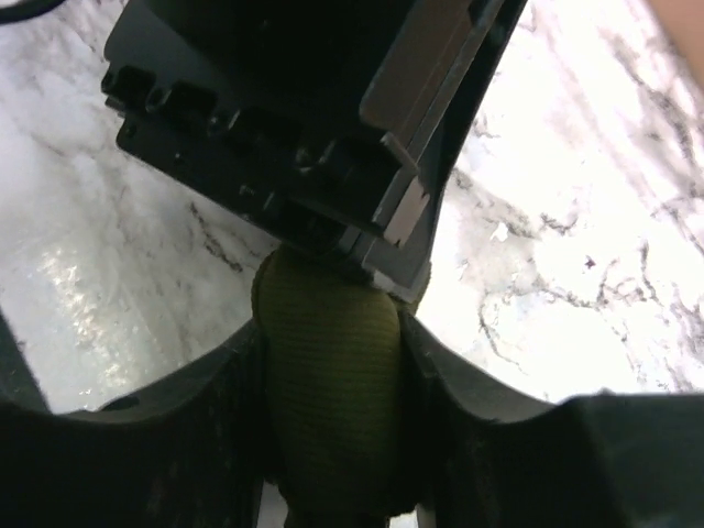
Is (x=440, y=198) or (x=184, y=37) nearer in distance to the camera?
(x=184, y=37)

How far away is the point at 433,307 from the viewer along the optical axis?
0.17 meters

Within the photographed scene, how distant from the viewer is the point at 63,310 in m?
0.14

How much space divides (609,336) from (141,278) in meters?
0.19

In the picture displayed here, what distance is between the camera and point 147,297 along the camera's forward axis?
14.5 cm

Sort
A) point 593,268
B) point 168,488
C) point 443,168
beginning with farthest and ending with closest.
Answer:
point 593,268
point 443,168
point 168,488

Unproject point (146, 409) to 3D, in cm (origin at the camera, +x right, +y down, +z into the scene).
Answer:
(-3.3, 2.3, 6.8)

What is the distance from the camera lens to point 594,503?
32 millimetres

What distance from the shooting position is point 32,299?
137mm

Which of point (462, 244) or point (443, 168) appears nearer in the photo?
point (443, 168)

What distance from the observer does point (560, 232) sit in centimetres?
19.4

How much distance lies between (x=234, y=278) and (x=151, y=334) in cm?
3.3

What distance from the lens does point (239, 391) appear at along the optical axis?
9.6cm

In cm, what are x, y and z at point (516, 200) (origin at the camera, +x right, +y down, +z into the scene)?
(7.1, -2.9, 19.0)

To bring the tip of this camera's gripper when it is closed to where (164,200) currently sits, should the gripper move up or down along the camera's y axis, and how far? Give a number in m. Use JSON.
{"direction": "up", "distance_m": 0.043}

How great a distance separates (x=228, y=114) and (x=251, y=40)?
0.038 feet

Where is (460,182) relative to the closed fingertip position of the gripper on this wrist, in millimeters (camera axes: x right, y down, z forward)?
(51, -56, 36)

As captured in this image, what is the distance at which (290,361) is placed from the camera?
11.0cm

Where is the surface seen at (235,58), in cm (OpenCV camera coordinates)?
(-1.9, -3.3, 6.7)

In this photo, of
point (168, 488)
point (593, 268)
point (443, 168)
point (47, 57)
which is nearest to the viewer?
point (168, 488)

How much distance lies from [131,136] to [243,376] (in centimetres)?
5.7

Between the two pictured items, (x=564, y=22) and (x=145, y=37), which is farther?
(x=564, y=22)

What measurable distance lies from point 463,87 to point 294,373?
0.08m

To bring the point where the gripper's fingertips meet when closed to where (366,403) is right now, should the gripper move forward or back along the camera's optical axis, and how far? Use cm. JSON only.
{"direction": "back", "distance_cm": 4.3}

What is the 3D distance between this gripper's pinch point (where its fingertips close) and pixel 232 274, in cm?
4.2

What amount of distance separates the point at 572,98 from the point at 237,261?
7.02 inches

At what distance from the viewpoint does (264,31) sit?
0.06 meters
